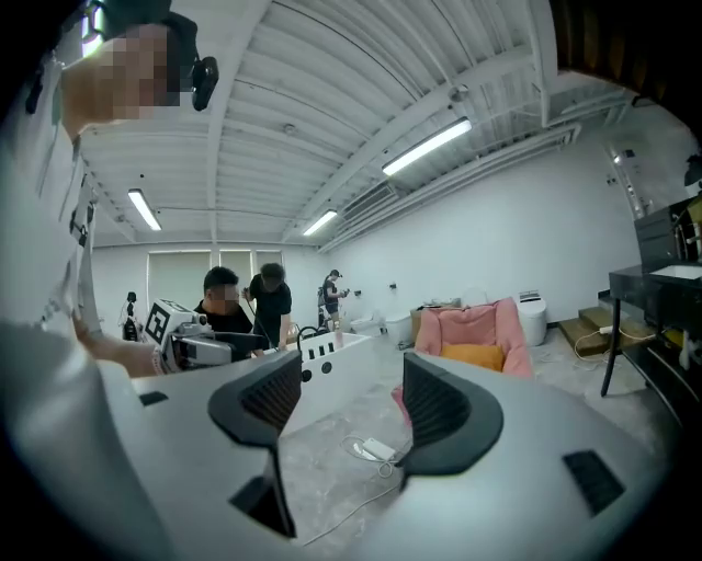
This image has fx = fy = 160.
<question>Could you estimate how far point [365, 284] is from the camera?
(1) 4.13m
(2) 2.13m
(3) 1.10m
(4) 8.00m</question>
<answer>(1)</answer>
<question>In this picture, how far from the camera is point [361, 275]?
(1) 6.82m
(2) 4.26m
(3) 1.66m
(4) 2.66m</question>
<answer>(2)</answer>
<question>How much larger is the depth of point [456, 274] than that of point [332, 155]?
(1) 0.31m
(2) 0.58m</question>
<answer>(2)</answer>
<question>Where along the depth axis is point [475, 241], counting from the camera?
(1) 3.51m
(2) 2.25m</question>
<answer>(2)</answer>
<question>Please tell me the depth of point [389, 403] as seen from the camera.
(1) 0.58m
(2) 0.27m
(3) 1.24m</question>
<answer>(3)</answer>
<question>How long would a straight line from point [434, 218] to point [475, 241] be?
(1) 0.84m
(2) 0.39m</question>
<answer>(1)</answer>
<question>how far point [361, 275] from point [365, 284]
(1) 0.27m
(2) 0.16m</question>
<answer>(1)</answer>
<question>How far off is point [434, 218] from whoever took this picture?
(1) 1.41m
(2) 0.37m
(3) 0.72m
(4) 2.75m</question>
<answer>(4)</answer>
